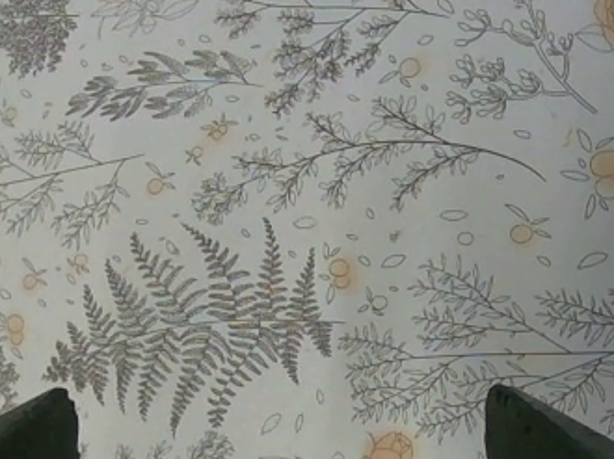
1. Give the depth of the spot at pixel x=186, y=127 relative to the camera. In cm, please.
36.7cm
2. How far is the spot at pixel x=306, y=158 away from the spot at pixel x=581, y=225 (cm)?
12.3cm
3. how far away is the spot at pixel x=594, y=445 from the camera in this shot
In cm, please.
10.6cm
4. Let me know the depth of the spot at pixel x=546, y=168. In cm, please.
30.4cm
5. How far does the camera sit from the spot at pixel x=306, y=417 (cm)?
31.7cm
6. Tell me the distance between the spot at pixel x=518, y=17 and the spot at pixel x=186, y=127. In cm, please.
16.0cm
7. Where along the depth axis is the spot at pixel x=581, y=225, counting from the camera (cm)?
29.5cm
